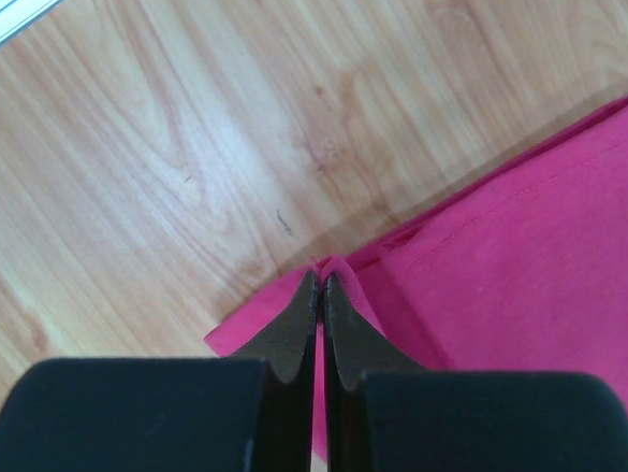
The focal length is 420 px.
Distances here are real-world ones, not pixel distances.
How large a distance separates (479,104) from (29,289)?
0.227 metres

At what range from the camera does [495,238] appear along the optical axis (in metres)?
0.191

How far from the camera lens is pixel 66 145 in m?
0.187

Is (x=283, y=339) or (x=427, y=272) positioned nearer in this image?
(x=283, y=339)

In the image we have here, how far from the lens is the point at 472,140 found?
18.6cm

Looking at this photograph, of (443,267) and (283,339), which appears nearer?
(283,339)

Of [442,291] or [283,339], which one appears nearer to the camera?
[283,339]

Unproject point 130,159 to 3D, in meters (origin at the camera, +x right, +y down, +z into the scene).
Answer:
(-0.082, -0.034, 0.188)

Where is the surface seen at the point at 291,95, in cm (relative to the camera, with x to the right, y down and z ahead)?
(-1.0, -6.1, 18.1)

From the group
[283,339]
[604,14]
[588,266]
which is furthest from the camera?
[588,266]

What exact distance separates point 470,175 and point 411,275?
0.175 feet

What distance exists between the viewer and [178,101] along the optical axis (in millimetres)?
182

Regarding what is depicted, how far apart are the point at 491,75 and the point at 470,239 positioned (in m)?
0.073

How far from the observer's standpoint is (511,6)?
172 mm

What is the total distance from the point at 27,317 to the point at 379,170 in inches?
7.28

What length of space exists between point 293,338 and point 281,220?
0.359 ft

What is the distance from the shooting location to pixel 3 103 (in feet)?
0.599

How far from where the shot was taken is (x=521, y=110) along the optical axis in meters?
0.182

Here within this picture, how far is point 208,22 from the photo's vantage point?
0.174 metres

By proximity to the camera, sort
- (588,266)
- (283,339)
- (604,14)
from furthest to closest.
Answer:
(588,266) → (604,14) → (283,339)

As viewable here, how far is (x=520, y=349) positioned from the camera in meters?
0.206

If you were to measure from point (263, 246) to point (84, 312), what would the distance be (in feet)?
0.311

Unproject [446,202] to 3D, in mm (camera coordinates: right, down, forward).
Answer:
(61, -15, 193)
